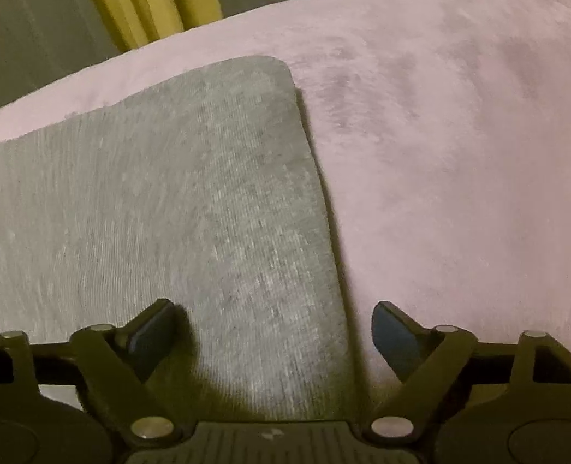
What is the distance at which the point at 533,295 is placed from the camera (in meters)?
0.158

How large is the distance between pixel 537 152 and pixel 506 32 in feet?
0.545

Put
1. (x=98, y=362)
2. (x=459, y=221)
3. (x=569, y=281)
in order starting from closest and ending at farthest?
1. (x=98, y=362)
2. (x=569, y=281)
3. (x=459, y=221)

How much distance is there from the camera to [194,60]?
36.5 centimetres

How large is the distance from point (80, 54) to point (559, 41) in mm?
1204

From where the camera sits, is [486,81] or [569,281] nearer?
[569,281]

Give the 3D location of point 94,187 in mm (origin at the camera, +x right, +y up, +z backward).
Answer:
(-115, 26, -224)

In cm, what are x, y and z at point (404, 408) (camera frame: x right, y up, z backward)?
(2.1, -3.1, -6.5)

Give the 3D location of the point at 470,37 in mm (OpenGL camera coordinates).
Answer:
(164, 167, -299)

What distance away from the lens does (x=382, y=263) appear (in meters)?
0.189

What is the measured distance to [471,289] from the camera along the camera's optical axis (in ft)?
0.554

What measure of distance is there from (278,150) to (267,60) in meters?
0.077

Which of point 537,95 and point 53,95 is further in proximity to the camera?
point 53,95

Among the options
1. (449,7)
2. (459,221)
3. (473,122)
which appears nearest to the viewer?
(459,221)

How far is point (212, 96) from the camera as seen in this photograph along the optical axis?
0.235 m

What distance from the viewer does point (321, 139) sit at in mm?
253

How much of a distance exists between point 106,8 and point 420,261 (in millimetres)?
1169

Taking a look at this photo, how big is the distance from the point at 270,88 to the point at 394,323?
17.0 centimetres

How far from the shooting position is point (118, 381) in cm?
7.1

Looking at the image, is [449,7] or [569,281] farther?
[449,7]

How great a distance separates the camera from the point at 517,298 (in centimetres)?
16.0

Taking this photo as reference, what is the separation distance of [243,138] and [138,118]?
0.074m

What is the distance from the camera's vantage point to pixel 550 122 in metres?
0.220
